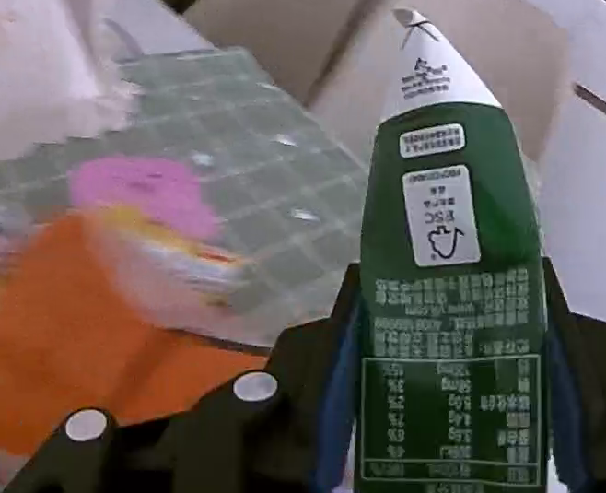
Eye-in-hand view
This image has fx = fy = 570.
Check which of the point at column 117, row 301 and the point at column 361, row 186 is farther from the camera.
=> The point at column 361, row 186
I want the one farther from the camera, the point at column 390, row 402 or the green checked tablecloth near column 266, row 125. Not visible? Then just say "absent".
=> The green checked tablecloth near column 266, row 125
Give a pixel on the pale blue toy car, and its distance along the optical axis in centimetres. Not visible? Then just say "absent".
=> absent
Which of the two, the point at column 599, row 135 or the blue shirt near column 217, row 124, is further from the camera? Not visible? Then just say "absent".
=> absent
Say the depth of the point at column 585, row 100. In centimetres, please. No need to be exact.
=> 99cm
